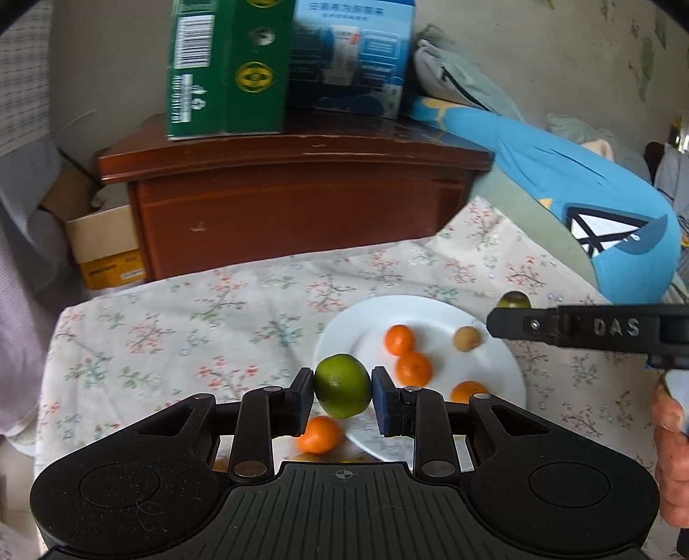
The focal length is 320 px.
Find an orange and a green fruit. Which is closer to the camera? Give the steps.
Orange: pixel (398, 337), depth ~ 29.6 cm
Green fruit: pixel (340, 380), depth ~ 14.5 cm
Depths: 14.5 < 29.6
Closer to the camera: green fruit
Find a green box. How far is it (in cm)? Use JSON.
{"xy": [228, 66], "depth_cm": 22.3}
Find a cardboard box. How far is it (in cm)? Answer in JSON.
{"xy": [350, 47], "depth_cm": 43.7}
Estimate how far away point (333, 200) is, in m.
0.374
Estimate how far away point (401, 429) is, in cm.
10.5
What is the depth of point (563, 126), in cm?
78.6
